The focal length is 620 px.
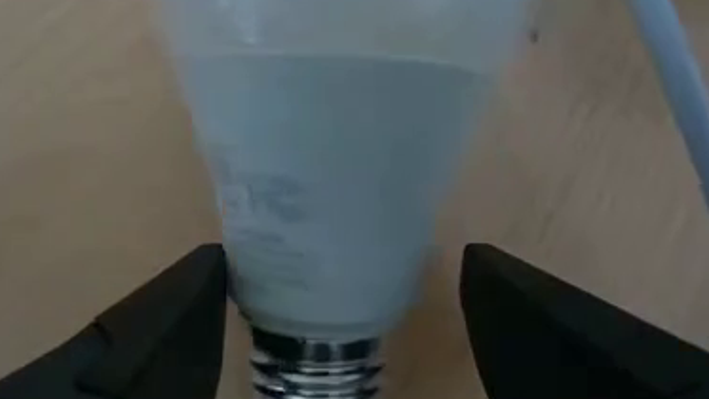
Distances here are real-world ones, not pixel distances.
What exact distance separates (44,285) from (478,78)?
96 millimetres

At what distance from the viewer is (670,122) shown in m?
0.139

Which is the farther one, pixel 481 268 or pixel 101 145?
pixel 101 145

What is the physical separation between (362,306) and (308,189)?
0.072ft

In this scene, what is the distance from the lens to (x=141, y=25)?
0.126 m

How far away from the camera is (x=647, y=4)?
0.142 meters

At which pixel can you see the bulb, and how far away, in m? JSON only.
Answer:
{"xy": [339, 105], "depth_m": 0.100}

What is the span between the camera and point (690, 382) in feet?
0.216

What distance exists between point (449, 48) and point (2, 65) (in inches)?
3.65

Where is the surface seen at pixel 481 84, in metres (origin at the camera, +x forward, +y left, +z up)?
(0.128, -0.026, 0.024)

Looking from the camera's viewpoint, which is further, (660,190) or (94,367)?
(660,190)

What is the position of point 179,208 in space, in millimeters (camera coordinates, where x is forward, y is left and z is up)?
(122, 36, -2)

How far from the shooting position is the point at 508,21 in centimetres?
13.5

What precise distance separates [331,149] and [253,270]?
2.4 cm

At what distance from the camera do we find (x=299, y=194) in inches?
3.95

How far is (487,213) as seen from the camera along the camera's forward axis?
13.1 centimetres

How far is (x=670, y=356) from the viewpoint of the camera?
71 millimetres

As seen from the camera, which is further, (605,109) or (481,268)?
(605,109)
